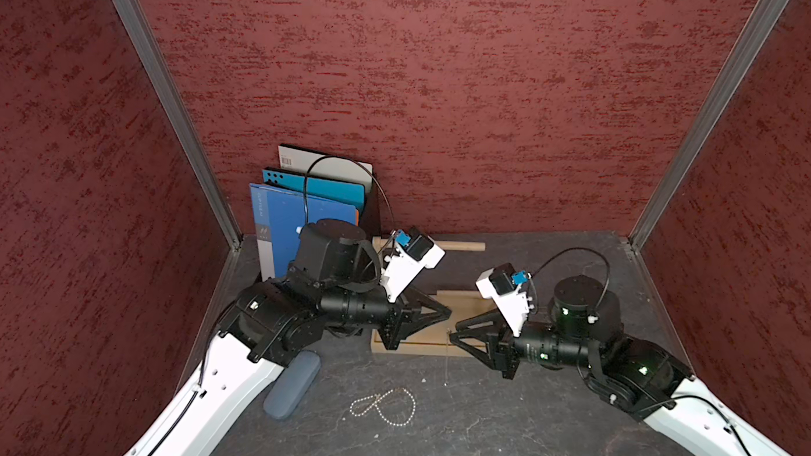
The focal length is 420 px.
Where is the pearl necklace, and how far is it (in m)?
(397, 408), 0.912 m
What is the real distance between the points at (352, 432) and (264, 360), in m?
0.523
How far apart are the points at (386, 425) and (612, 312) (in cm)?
56.5
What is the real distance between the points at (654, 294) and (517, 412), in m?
0.571
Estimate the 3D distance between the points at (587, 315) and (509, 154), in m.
0.667
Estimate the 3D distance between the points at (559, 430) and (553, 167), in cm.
63.7
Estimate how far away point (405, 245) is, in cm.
50.8
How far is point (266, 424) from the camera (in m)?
0.886
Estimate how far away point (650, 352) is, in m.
0.492
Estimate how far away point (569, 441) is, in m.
0.875
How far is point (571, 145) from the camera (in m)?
1.032
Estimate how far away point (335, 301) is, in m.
0.493
